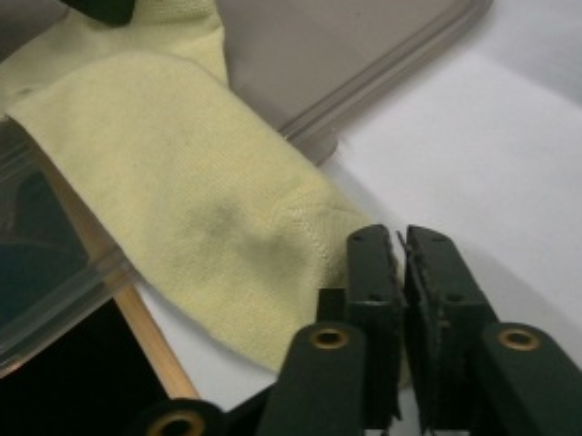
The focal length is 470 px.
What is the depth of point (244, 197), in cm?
10.6
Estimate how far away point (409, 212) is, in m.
0.12
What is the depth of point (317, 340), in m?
0.07
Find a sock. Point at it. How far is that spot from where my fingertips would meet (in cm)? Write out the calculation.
Where the fingertips would meet: pixel (390, 262), depth ≈ 11.2 cm
Sock: pixel (174, 26), depth ≈ 16.6 cm
Forward = object depth - fingertip depth = 16.6 - 11.2 = 5.4 cm
Right of the fingertips ≈ -7.3 cm
Down from the fingertips ≈ -8.2 cm
Straight-line distance = √(forward² + right² + down²) = √(5.4² + (-7.3)² + (-8.2)²) = 12.2 cm
